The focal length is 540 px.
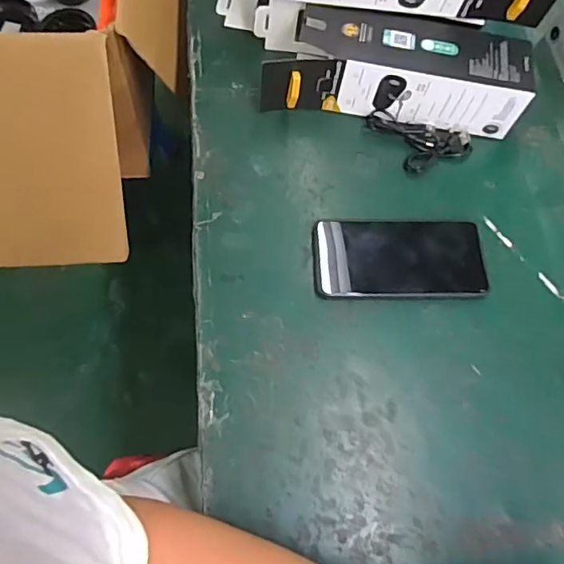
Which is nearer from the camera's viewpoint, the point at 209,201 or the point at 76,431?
the point at 209,201

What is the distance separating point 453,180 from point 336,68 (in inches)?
6.62

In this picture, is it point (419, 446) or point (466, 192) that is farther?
point (466, 192)

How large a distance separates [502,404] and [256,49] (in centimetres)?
44.0

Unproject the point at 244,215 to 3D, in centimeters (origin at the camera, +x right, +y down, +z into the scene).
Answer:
(-3.7, -6.7, 52.3)

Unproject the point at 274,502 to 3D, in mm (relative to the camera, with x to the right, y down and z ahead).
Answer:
(-6, 179, 460)

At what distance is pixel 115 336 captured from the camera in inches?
47.09

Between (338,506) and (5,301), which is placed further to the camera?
(5,301)

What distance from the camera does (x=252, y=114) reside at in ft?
1.83

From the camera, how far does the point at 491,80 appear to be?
1.652 feet

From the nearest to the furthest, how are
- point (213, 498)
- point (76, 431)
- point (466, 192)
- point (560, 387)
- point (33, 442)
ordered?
point (33, 442) < point (213, 498) < point (560, 387) < point (466, 192) < point (76, 431)

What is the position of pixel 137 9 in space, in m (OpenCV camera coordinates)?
(-0.164, -0.311, 0.583)

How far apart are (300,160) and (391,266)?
14.5 centimetres

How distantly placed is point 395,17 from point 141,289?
868mm

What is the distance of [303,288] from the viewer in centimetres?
50.6

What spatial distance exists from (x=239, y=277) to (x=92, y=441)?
783mm

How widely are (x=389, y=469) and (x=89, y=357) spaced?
0.86m

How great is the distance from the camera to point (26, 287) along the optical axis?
120.2 centimetres

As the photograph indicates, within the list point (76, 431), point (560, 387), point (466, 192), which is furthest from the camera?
point (76, 431)

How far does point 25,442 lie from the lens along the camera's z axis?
0.33 meters

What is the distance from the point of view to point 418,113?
548 mm

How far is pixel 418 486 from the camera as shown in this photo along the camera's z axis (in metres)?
0.46

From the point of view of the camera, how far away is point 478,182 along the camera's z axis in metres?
0.56
